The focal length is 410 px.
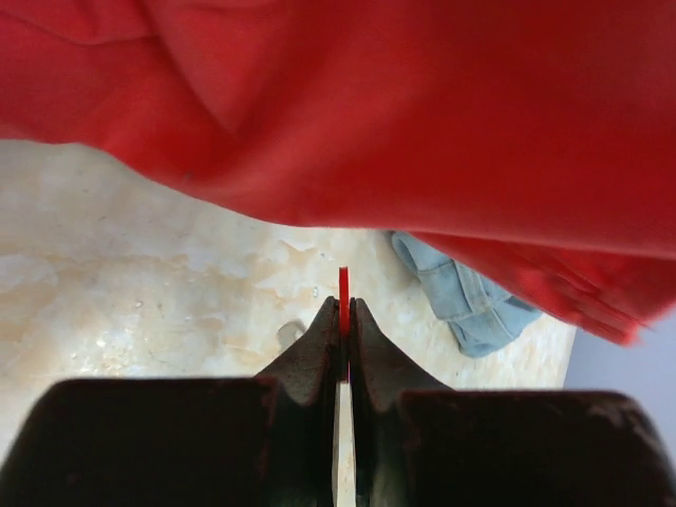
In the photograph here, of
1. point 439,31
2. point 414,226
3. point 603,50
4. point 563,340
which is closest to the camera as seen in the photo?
point 603,50

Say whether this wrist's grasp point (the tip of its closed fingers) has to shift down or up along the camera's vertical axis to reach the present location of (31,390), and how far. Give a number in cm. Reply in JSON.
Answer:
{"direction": "down", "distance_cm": 3.0}

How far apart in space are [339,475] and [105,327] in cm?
19.1

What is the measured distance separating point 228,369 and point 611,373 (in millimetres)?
757

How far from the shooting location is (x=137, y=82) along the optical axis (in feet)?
0.39

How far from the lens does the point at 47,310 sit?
0.15m

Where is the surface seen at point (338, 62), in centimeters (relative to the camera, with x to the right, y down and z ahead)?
(-0.1, -4.6, 9.8)

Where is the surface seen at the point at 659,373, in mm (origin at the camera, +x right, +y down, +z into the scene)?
(533, 201, 688)

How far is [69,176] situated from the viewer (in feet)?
0.49

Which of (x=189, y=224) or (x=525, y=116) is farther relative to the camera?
(x=189, y=224)

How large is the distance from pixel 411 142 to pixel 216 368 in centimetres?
15.4

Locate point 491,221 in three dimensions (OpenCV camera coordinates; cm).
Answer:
(3.2, -0.7, 8.8)

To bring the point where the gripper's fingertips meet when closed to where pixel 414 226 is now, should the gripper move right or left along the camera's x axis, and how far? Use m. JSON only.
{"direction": "right", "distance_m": 0.017}

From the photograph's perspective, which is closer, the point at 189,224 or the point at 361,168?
the point at 361,168

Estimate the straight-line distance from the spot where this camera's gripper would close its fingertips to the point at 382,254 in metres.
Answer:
0.15

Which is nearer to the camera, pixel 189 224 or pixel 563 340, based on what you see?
pixel 189 224

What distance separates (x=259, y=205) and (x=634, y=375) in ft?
2.66

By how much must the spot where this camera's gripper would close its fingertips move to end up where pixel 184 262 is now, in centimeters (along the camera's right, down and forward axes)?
(-7.3, -1.5, 3.7)

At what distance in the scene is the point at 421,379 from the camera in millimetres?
81

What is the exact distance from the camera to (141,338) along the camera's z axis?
0.573 ft

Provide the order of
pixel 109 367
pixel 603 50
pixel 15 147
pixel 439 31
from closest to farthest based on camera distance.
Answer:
pixel 603 50, pixel 439 31, pixel 15 147, pixel 109 367

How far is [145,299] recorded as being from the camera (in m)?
0.17

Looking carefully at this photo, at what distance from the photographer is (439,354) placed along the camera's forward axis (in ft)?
1.20

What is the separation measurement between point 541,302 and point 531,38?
58 millimetres

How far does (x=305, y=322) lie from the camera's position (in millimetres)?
244

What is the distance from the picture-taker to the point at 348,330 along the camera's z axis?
120 mm
